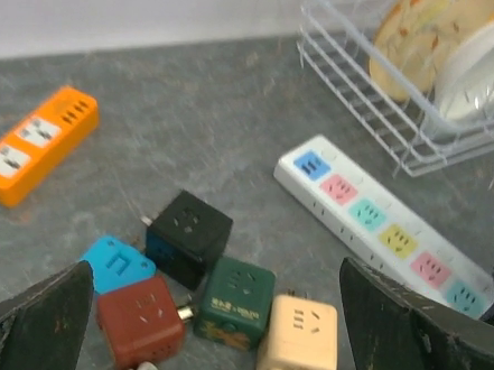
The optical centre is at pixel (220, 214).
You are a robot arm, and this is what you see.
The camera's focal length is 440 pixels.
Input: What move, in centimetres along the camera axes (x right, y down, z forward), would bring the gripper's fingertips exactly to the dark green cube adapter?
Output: (1.3, 5.5, 21.0)
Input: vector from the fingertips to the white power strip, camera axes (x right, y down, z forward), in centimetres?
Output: (14.8, -2.7, 33.1)
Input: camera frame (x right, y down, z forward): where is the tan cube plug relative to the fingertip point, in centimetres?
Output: (6.4, 8.6, 19.8)
